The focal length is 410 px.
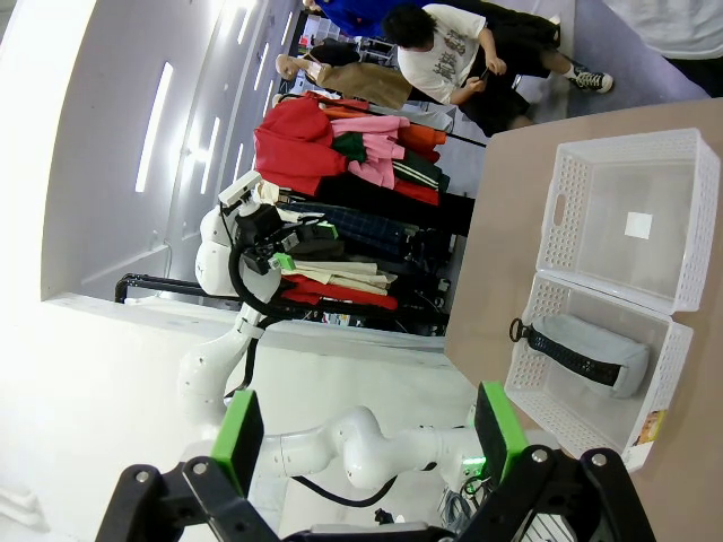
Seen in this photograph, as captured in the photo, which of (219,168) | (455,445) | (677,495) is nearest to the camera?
(677,495)

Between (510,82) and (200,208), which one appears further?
(200,208)

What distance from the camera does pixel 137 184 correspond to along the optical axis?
108.58 inches

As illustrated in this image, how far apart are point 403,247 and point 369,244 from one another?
7.11 inches

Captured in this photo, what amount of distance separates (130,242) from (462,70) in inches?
104.97

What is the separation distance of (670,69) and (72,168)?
287.5 cm

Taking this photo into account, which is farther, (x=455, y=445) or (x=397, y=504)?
(x=397, y=504)

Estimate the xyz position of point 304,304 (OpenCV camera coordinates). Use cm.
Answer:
(-32.2, 13.1, 211.8)

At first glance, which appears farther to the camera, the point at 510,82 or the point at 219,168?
the point at 219,168

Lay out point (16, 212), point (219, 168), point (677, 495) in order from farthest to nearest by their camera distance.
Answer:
point (219, 168)
point (16, 212)
point (677, 495)

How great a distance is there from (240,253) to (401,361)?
5.034ft

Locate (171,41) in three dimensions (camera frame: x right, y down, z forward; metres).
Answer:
(-1.512, -1.844, 2.552)

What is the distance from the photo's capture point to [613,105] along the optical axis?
153.5 cm

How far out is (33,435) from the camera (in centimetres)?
173.6

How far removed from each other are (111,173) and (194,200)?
7.636 ft

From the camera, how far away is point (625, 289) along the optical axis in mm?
490

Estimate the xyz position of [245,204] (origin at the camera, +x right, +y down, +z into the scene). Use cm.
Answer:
(-20.4, -12.5, 66.5)

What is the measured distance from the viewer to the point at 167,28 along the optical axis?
7.917ft

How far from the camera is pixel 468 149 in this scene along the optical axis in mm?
3257

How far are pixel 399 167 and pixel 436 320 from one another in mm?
977

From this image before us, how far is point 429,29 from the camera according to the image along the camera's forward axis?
1585 millimetres

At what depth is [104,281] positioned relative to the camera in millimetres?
2462

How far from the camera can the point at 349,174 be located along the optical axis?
73.53 inches
